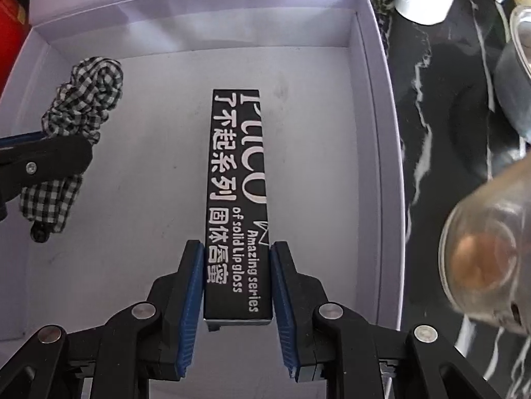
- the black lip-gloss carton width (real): 24 millimeters.
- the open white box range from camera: 127 millimeters.
